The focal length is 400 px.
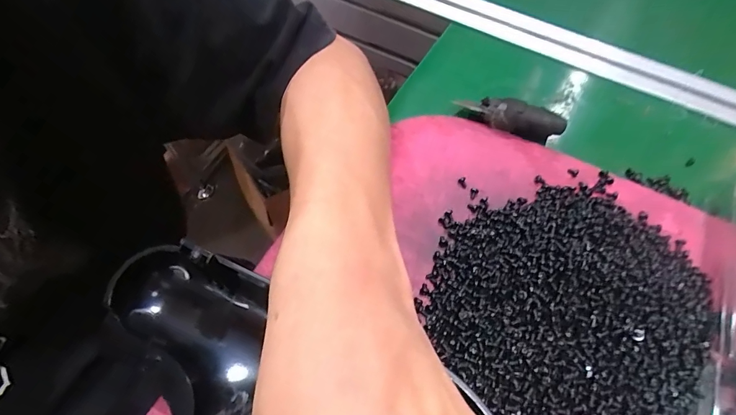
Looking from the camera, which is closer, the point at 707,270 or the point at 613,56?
the point at 707,270

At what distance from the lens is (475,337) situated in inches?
7.77

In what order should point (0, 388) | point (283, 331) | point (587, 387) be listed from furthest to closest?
point (0, 388)
point (587, 387)
point (283, 331)

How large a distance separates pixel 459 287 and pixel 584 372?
0.07 meters

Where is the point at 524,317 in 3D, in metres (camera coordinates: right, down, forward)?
(0.077, 0.054, 0.200)

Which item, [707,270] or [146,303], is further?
[707,270]

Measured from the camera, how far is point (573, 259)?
0.678ft

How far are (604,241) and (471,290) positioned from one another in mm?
77

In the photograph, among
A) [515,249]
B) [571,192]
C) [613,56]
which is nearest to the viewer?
[515,249]

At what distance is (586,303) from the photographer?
7.81 inches

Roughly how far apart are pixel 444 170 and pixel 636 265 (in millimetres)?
115

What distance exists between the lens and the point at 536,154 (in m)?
0.27

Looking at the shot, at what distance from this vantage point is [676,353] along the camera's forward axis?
0.635 feet

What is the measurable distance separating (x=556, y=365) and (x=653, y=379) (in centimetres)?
4.5

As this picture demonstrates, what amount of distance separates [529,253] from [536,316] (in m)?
0.03

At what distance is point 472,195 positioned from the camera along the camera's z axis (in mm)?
247

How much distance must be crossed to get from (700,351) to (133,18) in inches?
13.06

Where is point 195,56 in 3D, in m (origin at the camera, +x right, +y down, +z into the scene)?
(-0.100, -0.088, 0.235)

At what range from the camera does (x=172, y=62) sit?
0.23 m

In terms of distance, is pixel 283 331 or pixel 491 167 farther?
pixel 491 167

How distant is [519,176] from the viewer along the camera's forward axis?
0.835ft

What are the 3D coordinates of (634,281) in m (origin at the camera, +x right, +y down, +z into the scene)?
(0.132, 0.036, 0.199)

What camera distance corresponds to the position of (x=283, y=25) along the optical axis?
256 mm
